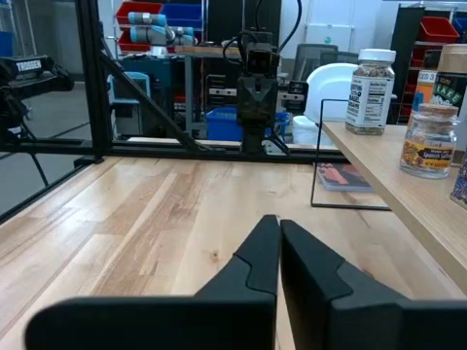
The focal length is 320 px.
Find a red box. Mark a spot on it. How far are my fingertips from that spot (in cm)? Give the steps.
Where the fingertips would meet: at (279, 231), depth ≈ 10.9 cm
Red box: at (437, 32), depth ≈ 430.0 cm
Forward = object depth - fingertip depth = 430.0 - 10.9 = 419.1 cm
Right of the fingertips ≈ 257.5 cm
Down from the fingertips ≈ -201.5 cm
Distance = √(forward² + right² + down²) = √(419.1² + 257.5² + (-201.5)²) = 531.6 cm
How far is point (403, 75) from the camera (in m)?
4.418
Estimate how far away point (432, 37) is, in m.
4.225
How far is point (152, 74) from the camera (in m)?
2.429
